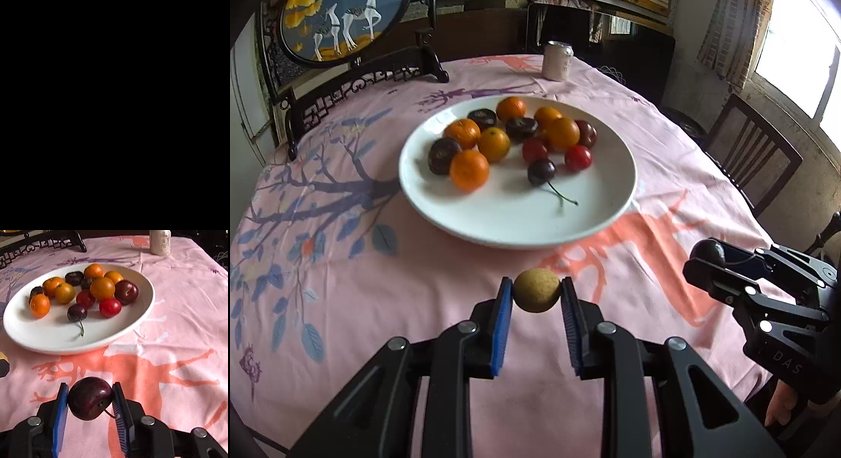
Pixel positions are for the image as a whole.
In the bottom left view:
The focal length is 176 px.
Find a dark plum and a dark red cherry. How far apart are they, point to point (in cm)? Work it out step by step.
Dark plum: pixel (126, 292), depth: about 26.1 cm
Dark red cherry: pixel (90, 398), depth: about 11.0 cm
Offset across the image: about 12.7 cm
Depth offset = 26.1 - 11.0 = 15.1 cm
Total distance = sqrt(offset across the image^2 + depth offset^2) = sqrt(12.7^2 + 15.1^2) = 19.7 cm
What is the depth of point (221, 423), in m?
0.130
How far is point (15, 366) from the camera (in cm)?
23.5
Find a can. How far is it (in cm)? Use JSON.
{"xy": [160, 240], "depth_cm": 40.7}
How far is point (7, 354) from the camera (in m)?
0.254
